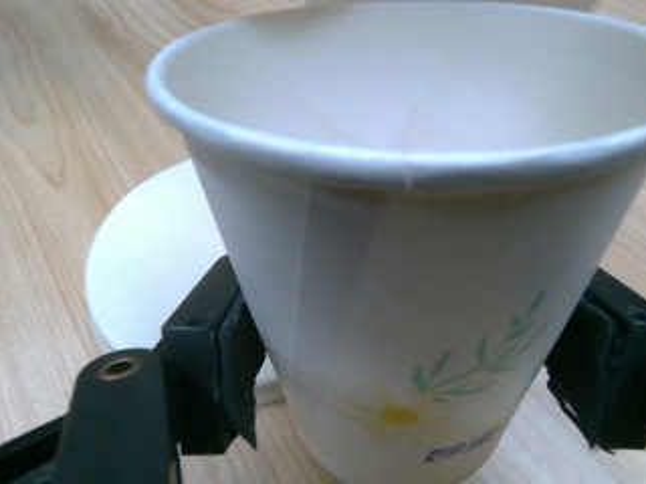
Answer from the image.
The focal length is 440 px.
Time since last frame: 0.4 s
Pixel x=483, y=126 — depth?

approximately 8.3 centimeters

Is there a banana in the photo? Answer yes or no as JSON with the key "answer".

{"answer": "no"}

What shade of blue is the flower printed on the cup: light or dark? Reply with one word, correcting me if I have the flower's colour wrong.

Yellow

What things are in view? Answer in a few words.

Paper cup, white round object, black gripper fingers, wooden surface

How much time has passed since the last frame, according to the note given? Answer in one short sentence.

It has been 0.4 s since the last frame.

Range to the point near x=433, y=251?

approximately 4.2 centimeters

